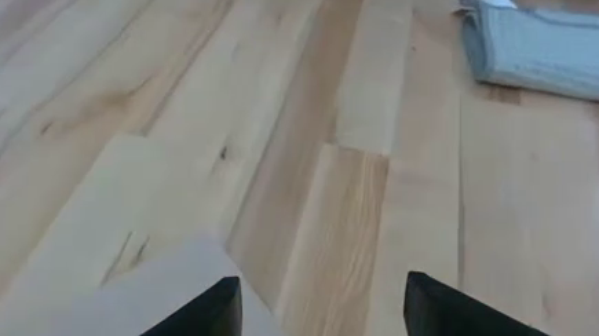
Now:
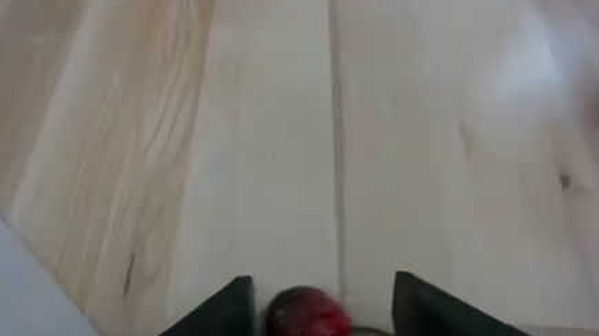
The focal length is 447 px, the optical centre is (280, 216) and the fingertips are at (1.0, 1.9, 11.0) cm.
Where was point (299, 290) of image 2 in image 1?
out of view
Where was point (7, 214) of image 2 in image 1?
[274, 311]
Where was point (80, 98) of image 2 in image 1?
[309, 245]
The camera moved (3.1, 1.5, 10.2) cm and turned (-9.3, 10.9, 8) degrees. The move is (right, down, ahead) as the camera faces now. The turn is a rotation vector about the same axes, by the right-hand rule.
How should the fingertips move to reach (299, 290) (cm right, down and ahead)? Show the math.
Match in image 1: out of view, so can't triangulate
Depth ≈ 10.1 cm
Right of the camera = (x - centre x) · depth / focal length = (299 - 280) · 10.1 / 447 = 0.4 cm
Down from the camera = (y - centre y) · depth / focal length = (290 - 216) · 10.1 / 447 = 1.7 cm
From the fingertips = (right, down, depth) - fingertips = (0.4, 1.7, 10.1) - (1.0, 1.9, 11.0) = (-0.6, -0.2, -0.9) cm
If I closed now, would that point be between the fingertips? yes
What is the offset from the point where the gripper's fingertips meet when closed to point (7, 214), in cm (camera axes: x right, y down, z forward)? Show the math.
Match in image 1: (274, 311)
Lens distortion: small
Corrected for the turn = (274, 311) rotated by (9.3, -10.9, -8) degrees = (197, 244)
Parallax in x = 197 - 7 = 190 px
Pixels from centre = 197 - 280 = -83 px
Depth = (focal length · move right - pixels from centre · move ahead) / parallax = (447 · 3.1 - (-83) · 10.2) / 190 = (1385.7 - (-846.6)) / 190 = 2232.3 / 190 = 11.7 cm
Right of the camera = (x - centre x) · depth / focal length = (7 - 280) · 11.7 / 447 = -7.1 cm
Down from the camera = (y - centre y) · depth / focal length = (214 - 216) · 11.7 / 447 = -0.1 cm
From the fingertips = (right, down, depth) - fingertips = (-7.1, -0.1, 11.7) - (1.0, 1.9, 11.0) = (-8.1, -2.0, 0.7) cm
If I closed now, would that point be between the fingertips? no
